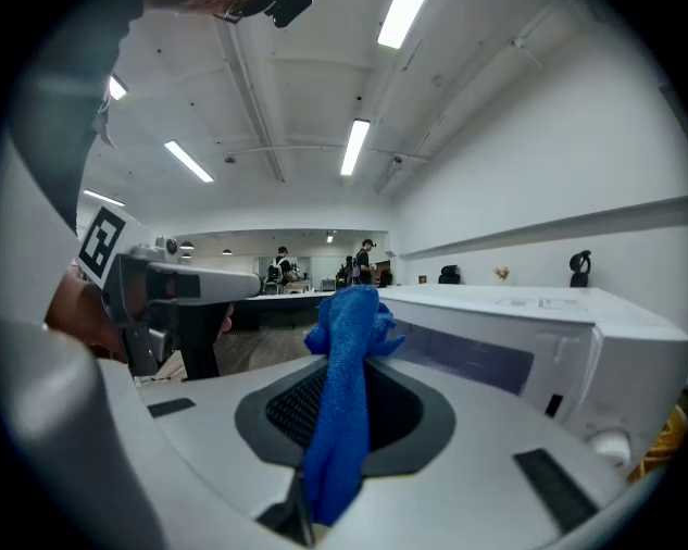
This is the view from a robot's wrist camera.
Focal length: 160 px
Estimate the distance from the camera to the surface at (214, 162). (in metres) 2.53 meters
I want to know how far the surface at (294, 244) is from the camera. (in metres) 4.85 meters
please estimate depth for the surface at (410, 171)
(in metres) 2.76 meters
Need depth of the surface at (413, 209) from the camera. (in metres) 3.02 meters
